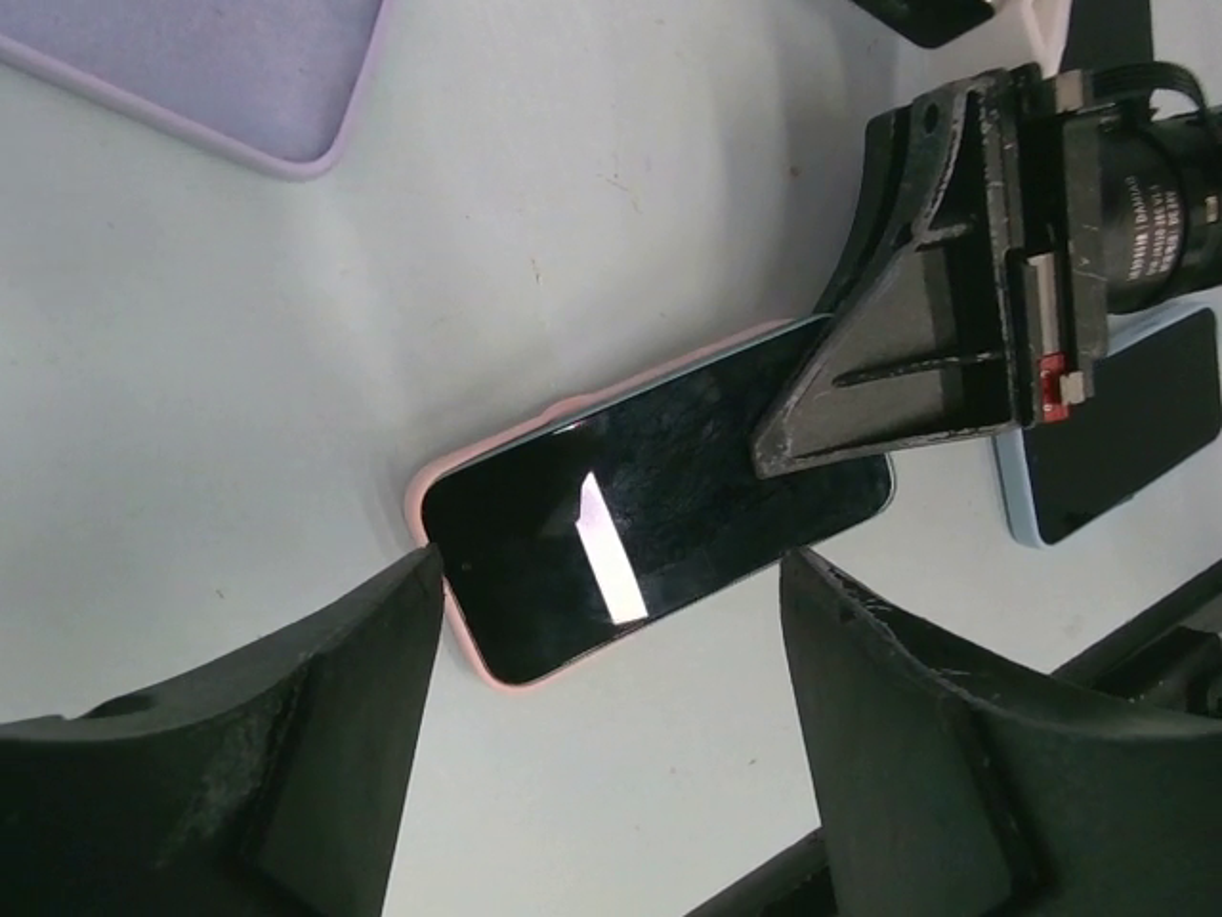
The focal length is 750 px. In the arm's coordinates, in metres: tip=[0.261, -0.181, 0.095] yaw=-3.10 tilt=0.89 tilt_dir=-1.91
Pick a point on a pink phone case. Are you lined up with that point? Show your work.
Pink phone case: at (575, 405)
Going straight down, the gripper lands at: (501, 505)
Offset right in the picture ≈ 0.025 m
Offset up in the picture ≈ 0.029 m
Picture right, in the arm's axes = (cos(yaw), sin(yaw)) = (cos(-3.10), sin(-3.10)) = (-0.999, -0.042)
Picture up, in the arm's axes = (-sin(yaw), cos(yaw)) = (0.042, -0.999)
Move = offset right × picture right + offset up × picture up = 0.025 × (-0.999, -0.042) + 0.029 × (0.042, -0.999) = (-0.024, -0.030) m
New position = tip + move = (0.261, -0.181) + (-0.024, -0.030) = (0.237, -0.211) m
Distance to move = √((-0.024)² + (-0.030)²) = 0.038 m
Lined up (within 0.02 m)? 0.038 ≥ 0.02, so no
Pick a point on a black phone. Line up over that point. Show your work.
Black phone: at (625, 511)
Going straight down, the gripper lands at: (501, 505)
Offset right in the picture ≈ 0.038 m
Offset up in the picture ≈ -0.004 m
Picture right, in the arm's axes = (cos(yaw), sin(yaw)) = (cos(-3.10), sin(-3.10)) = (-0.999, -0.042)
Picture up, in the arm's axes = (-sin(yaw), cos(yaw)) = (0.042, -0.999)
Move = offset right × picture right + offset up × picture up = 0.038 × (-0.999, -0.042) + (-0.004) × (0.042, -0.999) = (-0.038, 0.002) m
New position = tip + move = (0.261, -0.181) + (-0.038, 0.002) = (0.223, -0.179) m
Distance to move = √((-0.038)² + 0.002²) = 0.038 m
Already lined up (within 0.02 m)? 0.038 ≥ 0.02, so no
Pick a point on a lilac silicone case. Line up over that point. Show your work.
Lilac silicone case: at (256, 81)
Going straight down, the gripper lands at: (501, 505)
Offset right in the picture ≈ -0.061 m
Offset up in the picture ≈ 0.112 m
Picture right, in the arm's axes = (cos(yaw), sin(yaw)) = (cos(-3.10), sin(-3.10)) = (-0.999, -0.042)
Picture up, in the arm's axes = (-sin(yaw), cos(yaw)) = (0.042, -0.999)
Move = offset right × picture right + offset up × picture up = -0.061 × (-0.999, -0.042) + 0.112 × (0.042, -0.999) = (0.066, -0.109) m
New position = tip + move = (0.261, -0.181) + (0.066, -0.109) = (0.327, -0.290) m
Distance to move = √(0.066² + (-0.109)²) = 0.127 m
Already lined up (within 0.02 m)? 0.127 ≥ 0.02, so no
